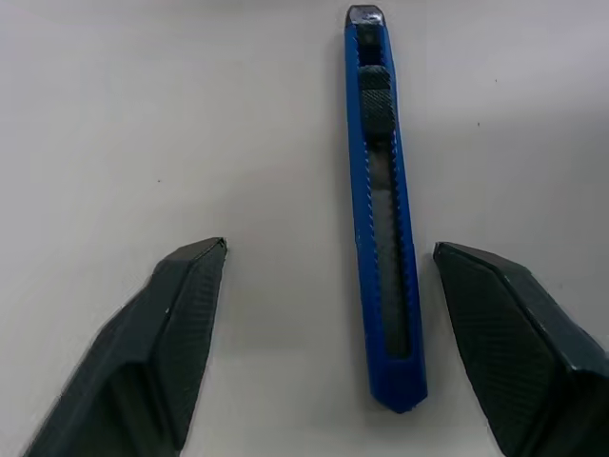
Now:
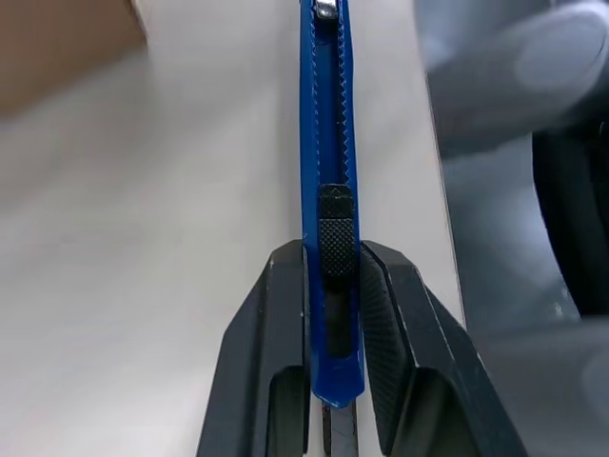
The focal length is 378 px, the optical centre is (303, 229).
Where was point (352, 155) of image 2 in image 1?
moved
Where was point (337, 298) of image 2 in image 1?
moved
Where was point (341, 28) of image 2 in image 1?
moved
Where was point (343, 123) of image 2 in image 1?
moved
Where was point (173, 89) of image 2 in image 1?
out of view
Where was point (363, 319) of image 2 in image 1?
on the gripper
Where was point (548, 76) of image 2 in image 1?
out of view
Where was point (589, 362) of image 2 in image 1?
out of view
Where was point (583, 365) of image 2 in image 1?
out of view
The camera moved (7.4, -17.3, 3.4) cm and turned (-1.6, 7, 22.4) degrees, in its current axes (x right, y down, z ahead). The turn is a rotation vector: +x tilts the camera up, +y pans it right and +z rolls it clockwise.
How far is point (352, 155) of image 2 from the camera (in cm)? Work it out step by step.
In image 1: it moved, so can't triangulate
Depth by eye ≈ 10.2 cm
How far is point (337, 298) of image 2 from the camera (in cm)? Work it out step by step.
In image 1: it moved, so can't triangulate
Depth by eye ≈ 9.0 cm
